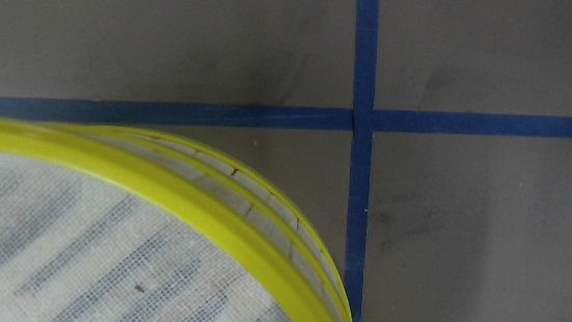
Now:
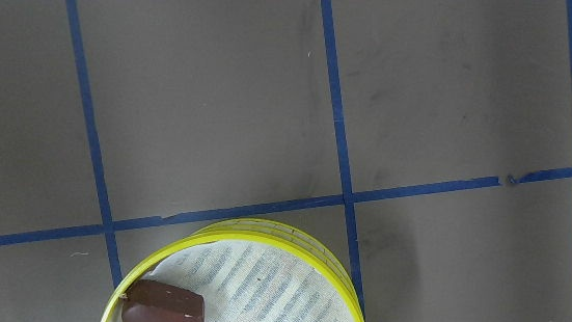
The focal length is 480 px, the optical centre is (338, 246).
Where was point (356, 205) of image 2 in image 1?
[378, 136]
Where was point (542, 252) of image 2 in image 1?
out of view
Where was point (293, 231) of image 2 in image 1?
[234, 173]
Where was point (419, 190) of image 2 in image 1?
[513, 127]
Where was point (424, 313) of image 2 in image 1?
out of view
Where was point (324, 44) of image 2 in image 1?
out of view
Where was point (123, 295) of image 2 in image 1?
out of view
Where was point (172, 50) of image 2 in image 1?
out of view
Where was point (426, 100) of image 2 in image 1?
out of view
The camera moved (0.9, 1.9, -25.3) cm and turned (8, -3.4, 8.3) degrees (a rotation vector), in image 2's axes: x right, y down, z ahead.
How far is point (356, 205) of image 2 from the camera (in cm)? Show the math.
In image 1: (378, 136)
Lens distortion: small
Corrected for the turn = (378, 136) rotated by (-8, 3.4, -8.3) degrees = (394, 198)
Parallax in x = 394 − 356 = 38 px
Pixels from centre = 394 − 338 = 56 px
Depth = (focal length × move right − pixels from centre × move ahead) ÷ parallax = (480 × 0.9 − 56 × (-25.3)) ÷ 38 = (432 − (-1416.8)) ÷ 38 = 1848.8 ÷ 38 = 48.7 cm
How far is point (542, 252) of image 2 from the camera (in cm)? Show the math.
In image 1: out of view, so can't triangulate
Estimated depth ≈ 49.8 cm
